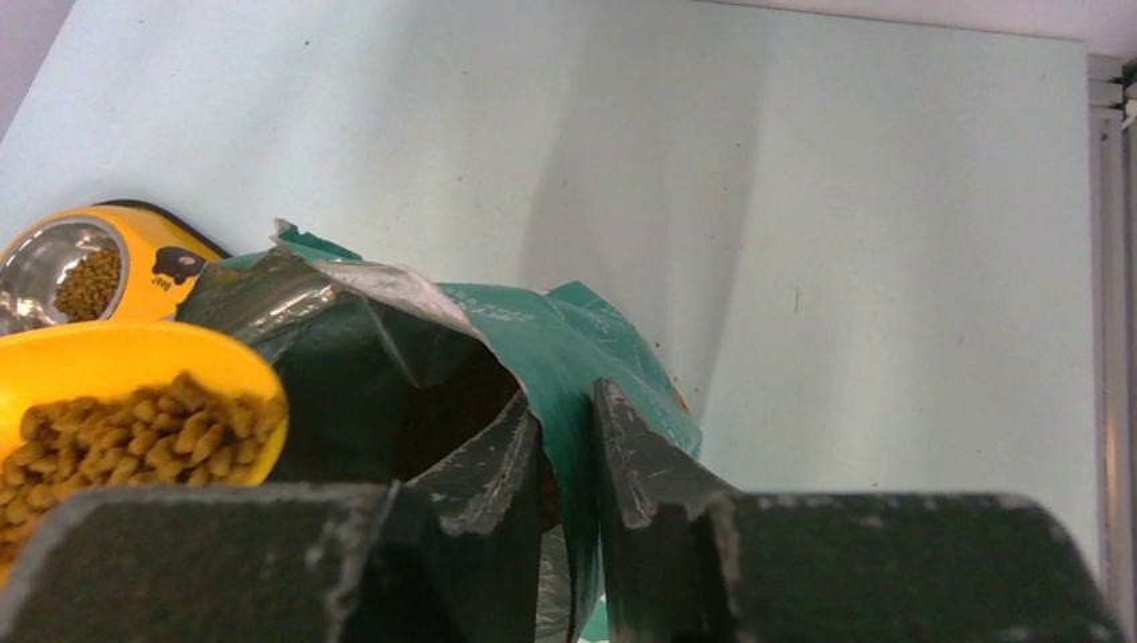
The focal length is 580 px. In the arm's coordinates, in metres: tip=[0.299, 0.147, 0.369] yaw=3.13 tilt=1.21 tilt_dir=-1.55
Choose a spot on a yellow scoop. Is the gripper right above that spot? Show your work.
Yellow scoop: pixel (97, 358)
Spot straight below the gripper: (571, 390)
Gap right in the picture: about -0.106 m
Gap up in the picture: about 0.003 m
Picture right, in the arm's axes = (cos(yaw), sin(yaw)) = (cos(3.13), sin(3.13)) = (-1.000, 0.012)
Picture up, in the arm's axes = (-sin(yaw), cos(yaw)) = (-0.012, -1.000)
Move = gap right * picture right + gap up * picture up = -0.106 * (-1.000, 0.012) + 0.003 * (-0.012, -1.000) = (0.106, -0.004) m
Target = tip + move = (0.299, 0.147) + (0.106, -0.004) = (0.405, 0.143) m
Length of the move = sqrt(0.106^2 + (-0.004)^2) = 0.106 m
Lined up (within 0.02 m)? 0.106 >= 0.02, so no
